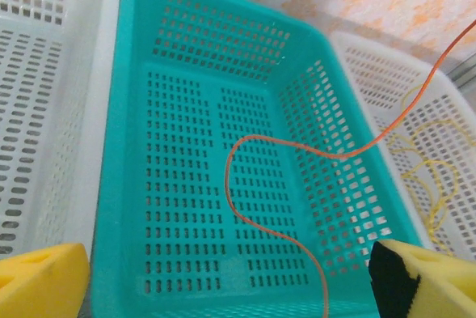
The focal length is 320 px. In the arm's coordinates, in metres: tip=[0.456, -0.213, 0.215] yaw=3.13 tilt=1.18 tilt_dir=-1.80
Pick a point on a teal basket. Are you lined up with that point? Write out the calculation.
Teal basket: at (213, 68)
Spot straight below the gripper: (143, 315)
Gap right in the image ~ 0.063 m
Gap up in the image ~ 0.309 m
Image right, in the arm's axes = (cos(yaw), sin(yaw)) = (cos(3.13), sin(3.13)) = (-1.000, 0.012)
Image up, in the arm's axes = (-sin(yaw), cos(yaw)) = (-0.012, -1.000)
Move = gap right * image right + gap up * image up = 0.063 * (-1.000, 0.012) + 0.309 * (-0.012, -1.000) = (-0.067, -0.308) m
Target = tip + move = (0.456, -0.213) + (-0.067, -0.308) = (0.389, -0.521) m
Distance to move = sqrt((-0.067)**2 + (-0.308)**2) = 0.315 m
Lined up (within 0.02 m)? 0.315 >= 0.02, so no
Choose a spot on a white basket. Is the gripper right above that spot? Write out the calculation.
White basket: at (43, 1)
Spot straight below the gripper: (143, 315)
Gap right in the image ~ -0.142 m
Gap up in the image ~ 0.294 m
Image right, in the arm's axes = (cos(yaw), sin(yaw)) = (cos(3.13), sin(3.13)) = (-1.000, 0.012)
Image up, in the arm's axes = (-sin(yaw), cos(yaw)) = (-0.012, -1.000)
Move = gap right * image right + gap up * image up = -0.142 * (-1.000, 0.012) + 0.294 * (-0.012, -1.000) = (0.138, -0.296) m
Target = tip + move = (0.456, -0.213) + (0.138, -0.296) = (0.594, -0.509) m
Distance to move = sqrt(0.138**2 + (-0.296)**2) = 0.327 m
Lined up (within 0.02 m)? 0.327 >= 0.02, so no
